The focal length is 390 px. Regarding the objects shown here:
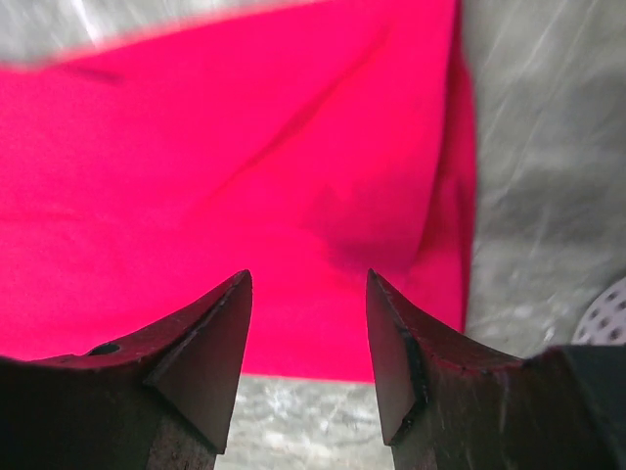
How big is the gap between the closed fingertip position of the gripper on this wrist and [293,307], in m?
0.087

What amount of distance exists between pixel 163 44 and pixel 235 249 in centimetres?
11.6

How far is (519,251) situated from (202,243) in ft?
0.578

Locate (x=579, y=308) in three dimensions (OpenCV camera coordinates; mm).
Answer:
(136, 40, 199)

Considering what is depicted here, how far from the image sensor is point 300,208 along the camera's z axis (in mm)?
212

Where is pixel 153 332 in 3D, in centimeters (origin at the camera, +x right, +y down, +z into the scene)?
(-3.8, 2.3, 8.7)

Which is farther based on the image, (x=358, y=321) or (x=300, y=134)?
(x=358, y=321)

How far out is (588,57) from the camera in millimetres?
165

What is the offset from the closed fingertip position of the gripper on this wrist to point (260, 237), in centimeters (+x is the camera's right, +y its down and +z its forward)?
(-2.9, -1.6, 7.2)

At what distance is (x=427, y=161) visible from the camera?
7.43 inches

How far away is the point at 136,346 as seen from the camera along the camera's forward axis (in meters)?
0.077

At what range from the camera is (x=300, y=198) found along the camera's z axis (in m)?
0.210

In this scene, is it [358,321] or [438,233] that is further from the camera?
[358,321]

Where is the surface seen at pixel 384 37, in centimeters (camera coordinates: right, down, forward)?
(3.0, -9.1, 17.9)

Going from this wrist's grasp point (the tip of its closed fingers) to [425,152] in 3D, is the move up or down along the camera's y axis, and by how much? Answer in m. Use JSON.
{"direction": "up", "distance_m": 0.058}

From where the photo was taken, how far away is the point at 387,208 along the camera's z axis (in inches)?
7.92

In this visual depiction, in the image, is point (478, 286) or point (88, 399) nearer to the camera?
point (88, 399)

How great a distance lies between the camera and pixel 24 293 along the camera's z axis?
0.271m

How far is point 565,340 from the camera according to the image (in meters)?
0.206

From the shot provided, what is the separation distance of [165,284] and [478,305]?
18.9 cm

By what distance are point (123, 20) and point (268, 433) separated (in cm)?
27.2

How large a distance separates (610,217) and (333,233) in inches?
5.36

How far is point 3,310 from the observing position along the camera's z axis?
28.0 centimetres

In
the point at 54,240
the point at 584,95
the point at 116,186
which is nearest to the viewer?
the point at 584,95

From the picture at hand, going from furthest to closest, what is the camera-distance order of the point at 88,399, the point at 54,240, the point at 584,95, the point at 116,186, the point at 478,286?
the point at 54,240 → the point at 116,186 → the point at 478,286 → the point at 584,95 → the point at 88,399

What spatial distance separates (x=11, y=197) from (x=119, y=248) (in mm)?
81

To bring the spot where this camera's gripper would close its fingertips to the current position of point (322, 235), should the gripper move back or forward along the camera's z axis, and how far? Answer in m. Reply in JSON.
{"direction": "forward", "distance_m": 0.065}
